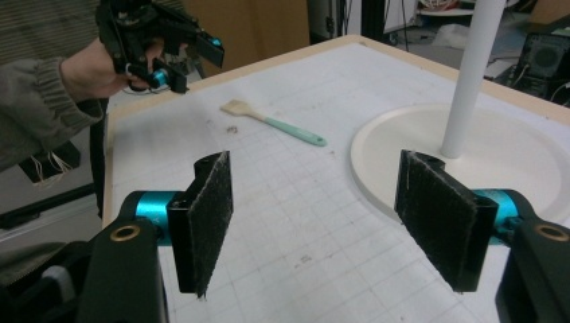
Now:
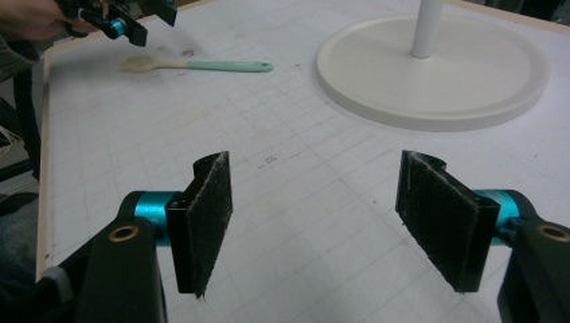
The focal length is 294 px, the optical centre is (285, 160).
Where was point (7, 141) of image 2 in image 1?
[59, 170]
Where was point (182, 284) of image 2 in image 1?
on the gripper
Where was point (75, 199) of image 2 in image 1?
hidden
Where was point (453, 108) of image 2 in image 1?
hidden
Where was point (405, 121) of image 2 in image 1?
hidden
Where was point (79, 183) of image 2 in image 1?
hidden
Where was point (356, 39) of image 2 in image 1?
[389, 130]
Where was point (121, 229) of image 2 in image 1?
on the gripper
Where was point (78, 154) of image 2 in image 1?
hidden
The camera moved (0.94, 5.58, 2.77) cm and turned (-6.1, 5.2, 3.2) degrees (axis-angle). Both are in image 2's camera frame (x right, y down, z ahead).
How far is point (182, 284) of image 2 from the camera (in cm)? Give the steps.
Match in image 1: it moves with the camera, so can't triangulate
Estimated depth ≈ 7.1 cm
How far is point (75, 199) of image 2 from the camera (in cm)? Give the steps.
Match in image 1: hidden, so can't triangulate
Estimated depth ≈ 22.3 cm
